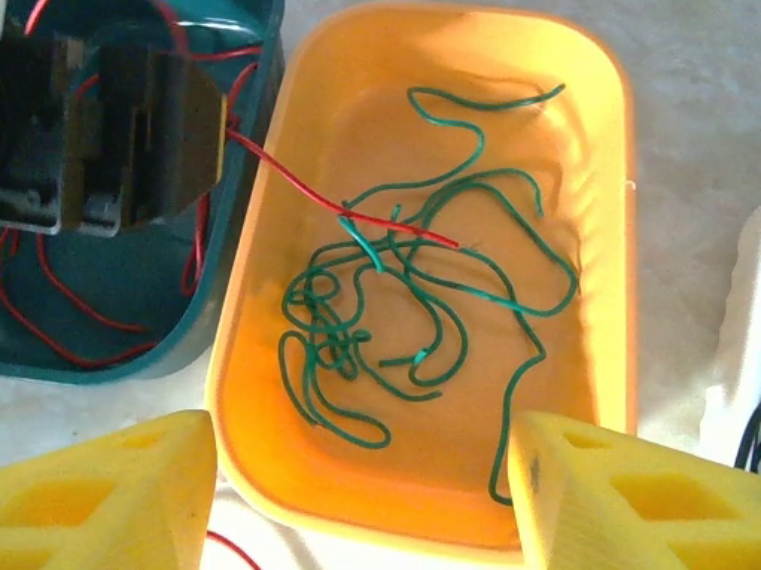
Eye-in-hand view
[request] Is the orange bin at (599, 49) less than 50 cm from the gripper's fingertips? Return a boolean.
[reply] True
